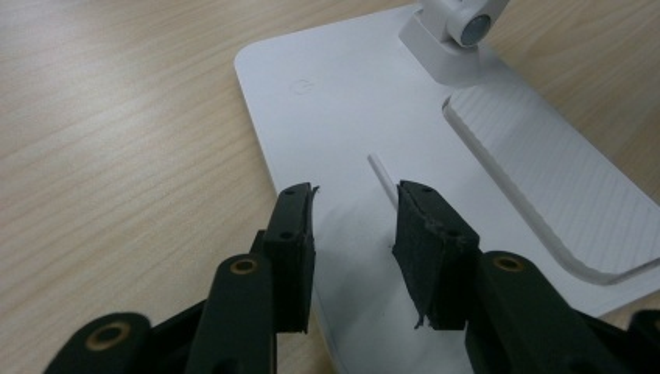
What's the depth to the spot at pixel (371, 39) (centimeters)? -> 18.9
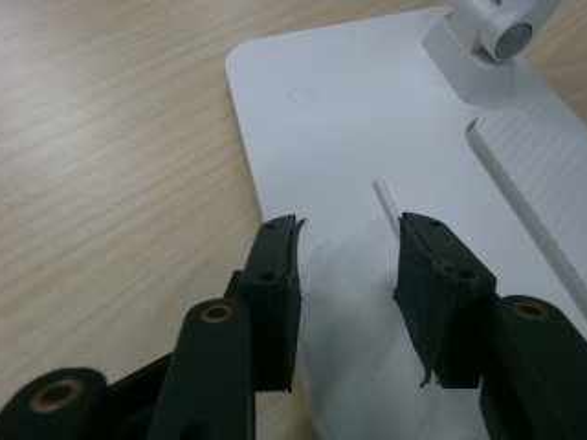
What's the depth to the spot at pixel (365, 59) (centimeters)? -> 18.1
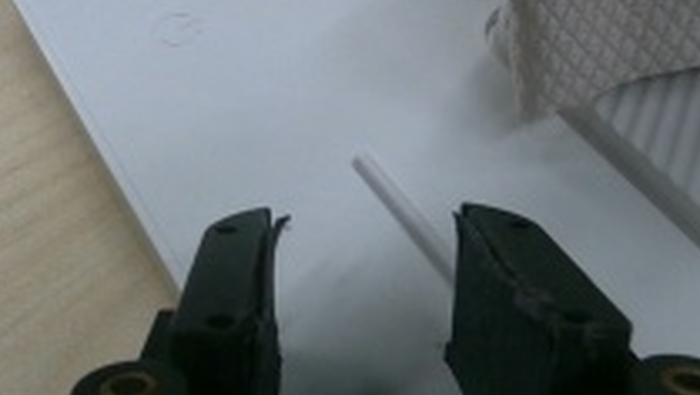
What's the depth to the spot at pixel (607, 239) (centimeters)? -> 13.1
